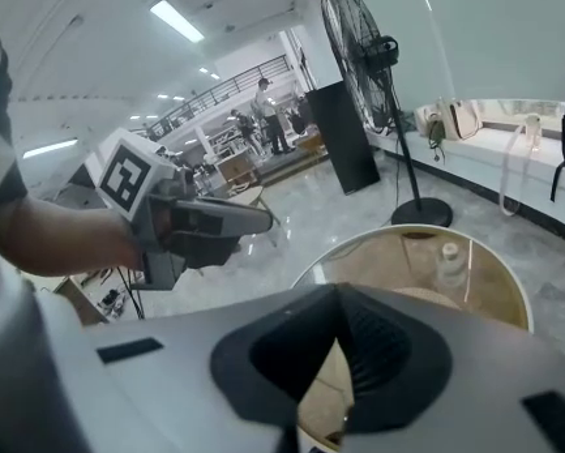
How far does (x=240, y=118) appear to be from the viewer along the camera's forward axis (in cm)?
379.6

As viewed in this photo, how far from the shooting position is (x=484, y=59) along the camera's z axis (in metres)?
0.44

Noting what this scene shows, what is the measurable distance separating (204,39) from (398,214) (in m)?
4.01

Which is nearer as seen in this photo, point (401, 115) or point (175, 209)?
point (175, 209)

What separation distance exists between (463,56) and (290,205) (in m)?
2.23

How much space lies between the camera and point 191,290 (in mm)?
1974

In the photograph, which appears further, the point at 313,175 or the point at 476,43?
the point at 313,175

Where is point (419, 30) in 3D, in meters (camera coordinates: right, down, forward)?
(0.924, -1.427, 0.745)

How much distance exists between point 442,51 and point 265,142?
144.64 inches

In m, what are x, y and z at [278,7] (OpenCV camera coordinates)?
(-0.360, -3.686, 2.174)

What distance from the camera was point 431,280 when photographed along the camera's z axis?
55.1 cm

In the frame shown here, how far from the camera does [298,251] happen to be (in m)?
1.61

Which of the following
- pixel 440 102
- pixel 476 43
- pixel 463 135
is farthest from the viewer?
pixel 440 102

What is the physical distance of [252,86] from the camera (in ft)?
11.70

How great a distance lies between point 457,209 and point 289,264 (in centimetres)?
128.3

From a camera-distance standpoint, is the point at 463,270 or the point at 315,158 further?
the point at 315,158

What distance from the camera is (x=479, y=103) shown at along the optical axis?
72.5 cm

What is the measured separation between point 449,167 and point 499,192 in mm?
465

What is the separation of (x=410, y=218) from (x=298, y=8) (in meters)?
4.04

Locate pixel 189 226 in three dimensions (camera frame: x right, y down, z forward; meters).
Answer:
(-0.100, 0.002, 0.214)

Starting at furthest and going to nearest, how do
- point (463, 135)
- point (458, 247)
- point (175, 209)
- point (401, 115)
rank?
1. point (401, 115)
2. point (463, 135)
3. point (458, 247)
4. point (175, 209)

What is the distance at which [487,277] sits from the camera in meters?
0.31

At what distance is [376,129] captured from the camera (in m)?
2.16
